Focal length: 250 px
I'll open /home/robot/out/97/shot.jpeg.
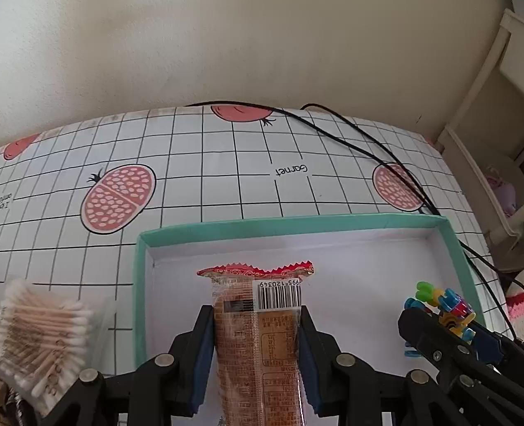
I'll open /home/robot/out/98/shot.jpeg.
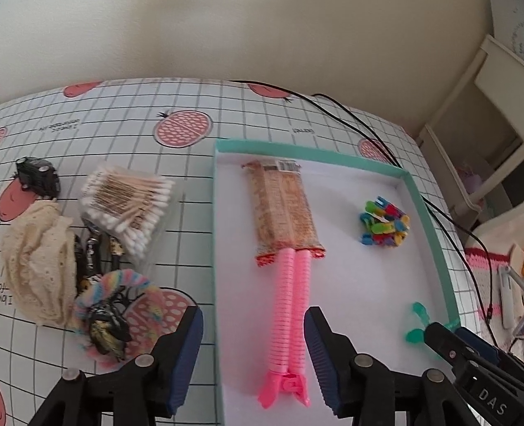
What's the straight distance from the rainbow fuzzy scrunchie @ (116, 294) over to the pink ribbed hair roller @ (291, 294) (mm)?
Just about 115 mm.
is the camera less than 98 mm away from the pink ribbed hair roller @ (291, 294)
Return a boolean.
False
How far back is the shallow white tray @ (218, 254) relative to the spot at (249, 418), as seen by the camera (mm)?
Something like 60 mm.
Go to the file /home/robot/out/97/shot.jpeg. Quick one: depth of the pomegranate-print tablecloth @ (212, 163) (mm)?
About 206 mm from the camera.
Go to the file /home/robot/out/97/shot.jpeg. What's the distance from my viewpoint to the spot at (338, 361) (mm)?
The camera is 70 mm from the spot at (338, 361).
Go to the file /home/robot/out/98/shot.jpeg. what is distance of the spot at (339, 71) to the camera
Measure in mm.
Around 389 mm.
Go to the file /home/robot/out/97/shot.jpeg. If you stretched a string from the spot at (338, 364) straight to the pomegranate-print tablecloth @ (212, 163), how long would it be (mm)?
I'd say 178 mm.
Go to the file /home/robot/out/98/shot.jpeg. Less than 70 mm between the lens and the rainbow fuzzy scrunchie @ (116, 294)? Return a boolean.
False
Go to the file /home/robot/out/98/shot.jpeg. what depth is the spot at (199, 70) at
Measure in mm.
380 mm, roughly.
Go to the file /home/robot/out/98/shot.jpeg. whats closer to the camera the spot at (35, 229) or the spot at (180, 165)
The spot at (35, 229) is closer to the camera.
